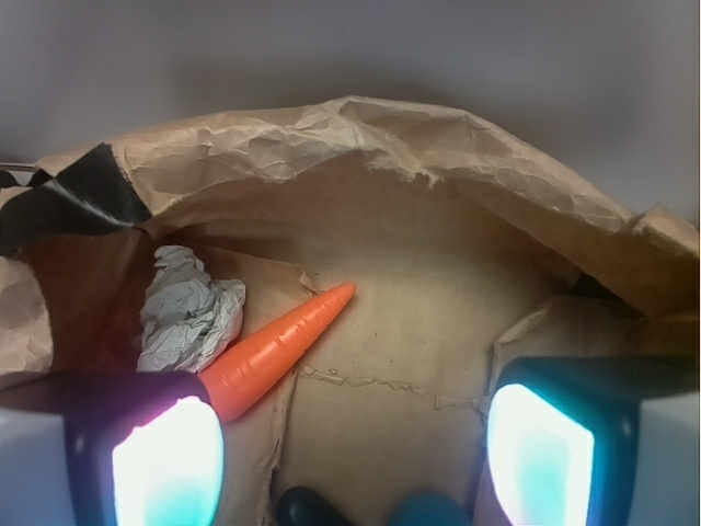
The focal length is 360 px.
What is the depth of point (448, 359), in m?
0.189
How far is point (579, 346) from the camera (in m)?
0.175
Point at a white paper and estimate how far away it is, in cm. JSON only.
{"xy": [185, 312], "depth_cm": 17.5}
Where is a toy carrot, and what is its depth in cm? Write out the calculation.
Location: (274, 349)
Edges: (267, 325), (296, 362)
Apparent size = √((296 − 267)² + (362 − 325)²) = 47 px
Actual size ≈ 2.4 cm
Distance = focal length × actual size ÷ apparent size = 360 × 2.4 ÷ 47 = 18.4 cm
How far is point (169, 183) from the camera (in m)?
0.106
